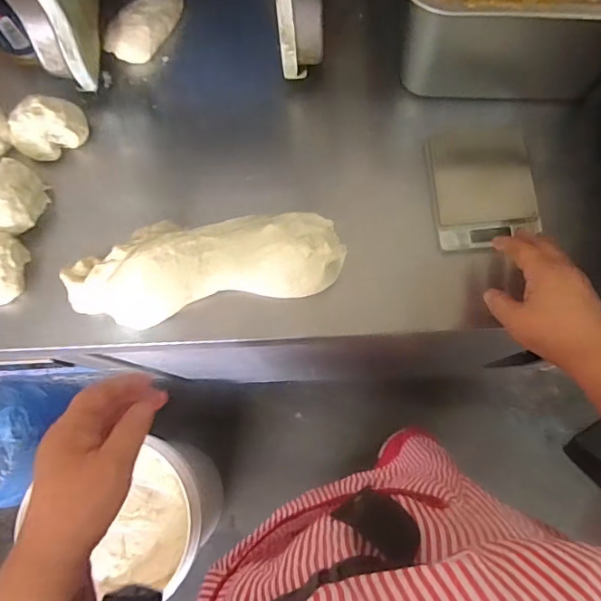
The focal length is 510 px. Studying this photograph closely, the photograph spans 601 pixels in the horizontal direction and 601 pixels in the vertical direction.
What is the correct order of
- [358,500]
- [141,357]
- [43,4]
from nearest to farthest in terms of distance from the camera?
[358,500], [43,4], [141,357]

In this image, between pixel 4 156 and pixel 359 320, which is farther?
pixel 359 320

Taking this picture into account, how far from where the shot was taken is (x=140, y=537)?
910mm

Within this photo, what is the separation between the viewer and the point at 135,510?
91.2 centimetres

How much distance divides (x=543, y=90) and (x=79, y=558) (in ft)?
1.924

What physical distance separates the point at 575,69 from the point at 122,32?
1.563ft

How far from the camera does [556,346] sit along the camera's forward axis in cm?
37.4

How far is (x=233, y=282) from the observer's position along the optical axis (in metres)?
0.488

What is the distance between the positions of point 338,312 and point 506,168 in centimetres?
43.5

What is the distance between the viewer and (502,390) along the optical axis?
3.907 feet

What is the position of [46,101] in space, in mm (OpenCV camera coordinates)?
(-257, -202, 531)

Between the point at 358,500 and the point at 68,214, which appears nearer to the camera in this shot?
the point at 358,500

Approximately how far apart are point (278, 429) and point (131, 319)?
0.813 meters

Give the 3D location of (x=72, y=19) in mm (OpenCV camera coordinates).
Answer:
(-220, -273, 507)

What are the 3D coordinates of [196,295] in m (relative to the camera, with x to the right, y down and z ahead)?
(-0.099, -0.005, 0.492)

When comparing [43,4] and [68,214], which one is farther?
[68,214]

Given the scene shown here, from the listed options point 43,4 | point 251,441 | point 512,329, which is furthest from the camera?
point 251,441

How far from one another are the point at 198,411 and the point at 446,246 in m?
0.852

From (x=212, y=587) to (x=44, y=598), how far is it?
0.138 m

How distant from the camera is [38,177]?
55.1 cm

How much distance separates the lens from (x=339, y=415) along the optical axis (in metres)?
1.278

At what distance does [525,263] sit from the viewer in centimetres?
41.1

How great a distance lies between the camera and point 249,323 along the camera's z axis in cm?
83.7
